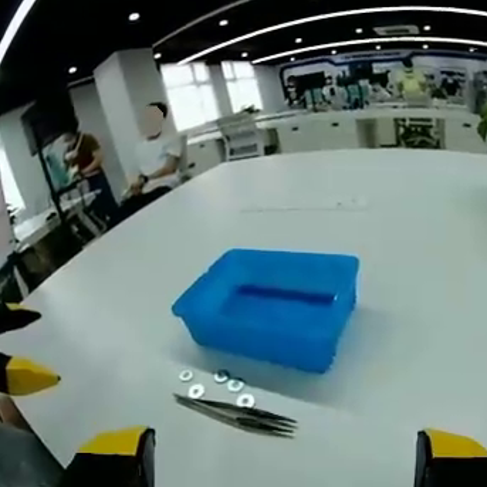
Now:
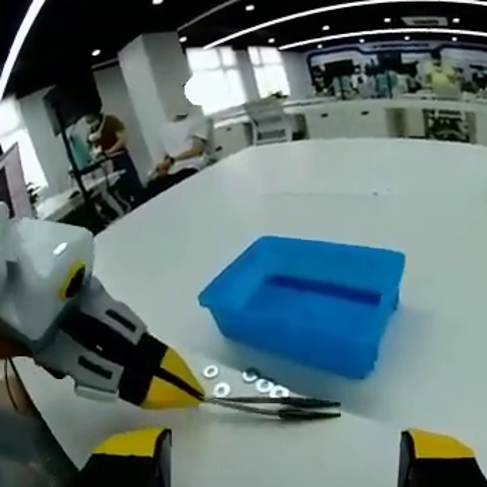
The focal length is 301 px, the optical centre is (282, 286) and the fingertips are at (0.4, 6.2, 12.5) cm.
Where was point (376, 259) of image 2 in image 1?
[333, 264]
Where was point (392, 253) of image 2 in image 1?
[347, 257]
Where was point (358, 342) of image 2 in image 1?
[317, 341]
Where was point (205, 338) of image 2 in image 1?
[179, 345]
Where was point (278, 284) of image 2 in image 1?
[245, 293]
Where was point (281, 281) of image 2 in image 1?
[248, 290]
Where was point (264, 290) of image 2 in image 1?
[233, 299]
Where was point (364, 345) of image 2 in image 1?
[322, 343]
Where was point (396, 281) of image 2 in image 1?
[352, 283]
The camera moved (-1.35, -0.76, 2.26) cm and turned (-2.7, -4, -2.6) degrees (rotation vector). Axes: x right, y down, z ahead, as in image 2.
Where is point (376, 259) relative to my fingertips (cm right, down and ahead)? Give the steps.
Match in image 1: (333, 264)
Lens distortion: too large to triangulate
Estimated depth ≈ 28.1 cm
Right of the camera ≈ 9.2 cm
Down from the camera ≈ -2.6 cm
From the fingertips = (right, down, depth) − fingertips = (9.2, -2.6, 28.1) − (0.4, 6.2, 12.5) = (8.8, -8.8, 15.6) cm
Would the fingertips close on that exact spot? no
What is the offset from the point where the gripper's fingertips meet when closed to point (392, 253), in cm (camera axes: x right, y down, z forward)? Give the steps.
Match in image 1: (347, 257)
Lens distortion: too large to triangulate
Estimated depth ≈ 27.0 cm
Right of the camera ≈ 10.4 cm
Down from the camera ≈ -3.1 cm
From the fingertips = (right, down, depth) − fingertips = (10.4, -3.1, 27.0) − (0.4, 6.2, 12.5) = (10.0, -9.3, 14.5) cm
Would the fingertips close on that exact spot? no
